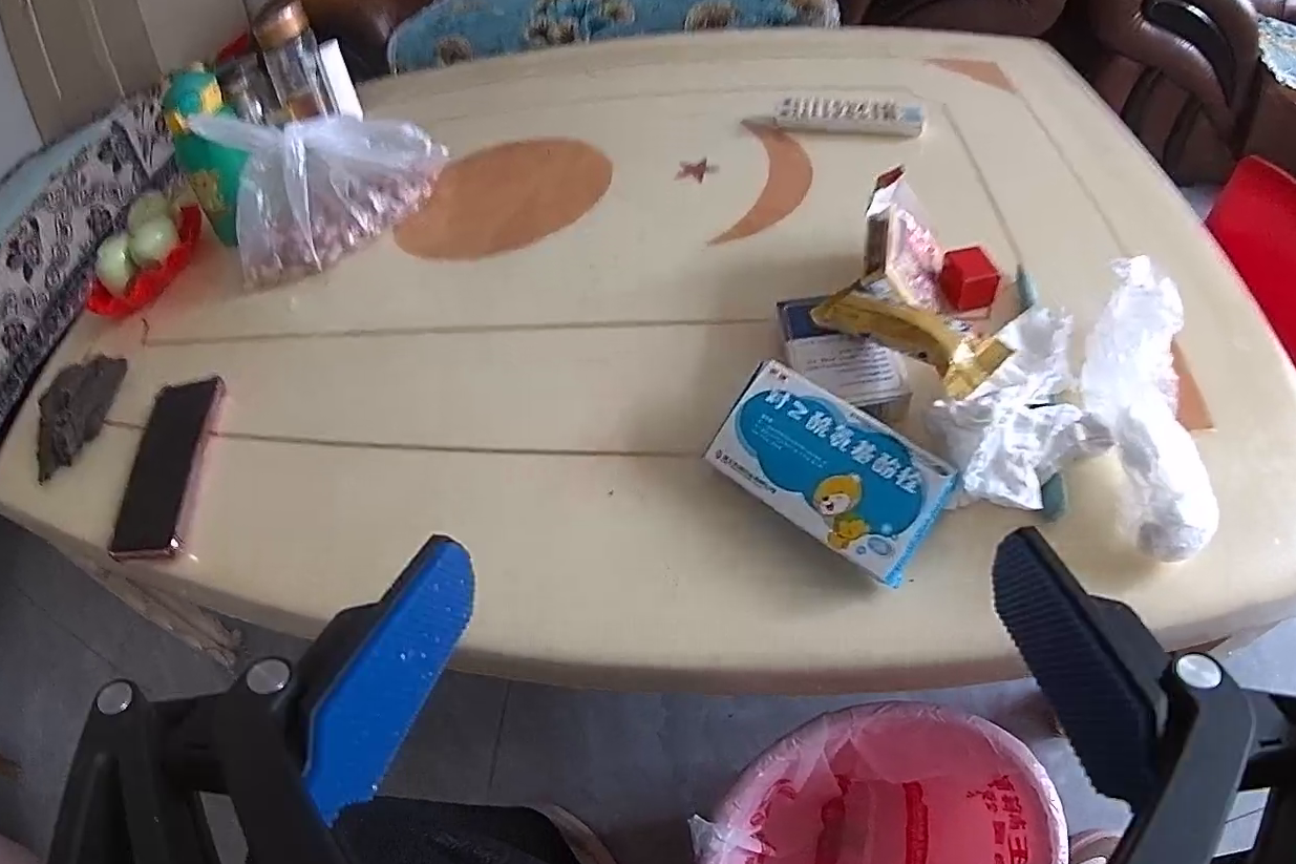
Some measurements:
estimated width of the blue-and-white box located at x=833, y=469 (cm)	6
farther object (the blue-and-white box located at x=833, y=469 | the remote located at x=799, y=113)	remote
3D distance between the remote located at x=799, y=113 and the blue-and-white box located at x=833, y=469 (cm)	39
